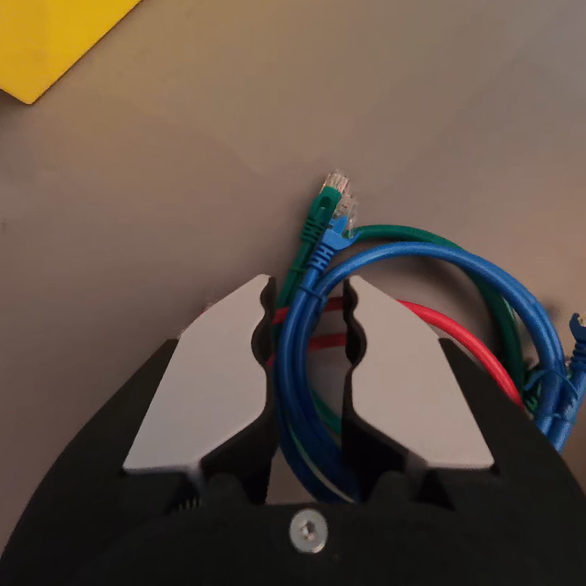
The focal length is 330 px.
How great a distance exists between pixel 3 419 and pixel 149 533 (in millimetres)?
186

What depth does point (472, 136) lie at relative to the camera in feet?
0.546

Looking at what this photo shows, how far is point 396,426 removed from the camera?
0.224 feet

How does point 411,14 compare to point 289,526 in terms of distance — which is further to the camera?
point 411,14

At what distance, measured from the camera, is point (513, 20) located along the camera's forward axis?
170 millimetres

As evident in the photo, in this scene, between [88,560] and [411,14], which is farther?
[411,14]

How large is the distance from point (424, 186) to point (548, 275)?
7.4cm

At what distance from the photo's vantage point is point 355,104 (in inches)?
6.96

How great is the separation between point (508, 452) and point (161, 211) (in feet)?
0.596

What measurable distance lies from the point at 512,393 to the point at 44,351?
22.6 centimetres

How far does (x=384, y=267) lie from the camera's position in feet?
0.541

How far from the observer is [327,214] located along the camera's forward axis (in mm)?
160

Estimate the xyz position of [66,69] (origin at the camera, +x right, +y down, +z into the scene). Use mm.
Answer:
(-125, -125, 198)

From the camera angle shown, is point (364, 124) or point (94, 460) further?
point (364, 124)

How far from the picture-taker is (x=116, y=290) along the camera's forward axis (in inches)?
7.21

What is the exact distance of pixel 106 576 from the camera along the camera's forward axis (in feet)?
0.153

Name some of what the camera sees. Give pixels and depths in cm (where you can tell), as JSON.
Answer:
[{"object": "grey table", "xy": [475, 73], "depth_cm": 17.0}, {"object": "green plug", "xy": [323, 211]}, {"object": "blue plug", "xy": [329, 241], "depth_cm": 13.8}]

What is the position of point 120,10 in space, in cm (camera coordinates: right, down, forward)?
(-9.4, -15.6, 19.4)
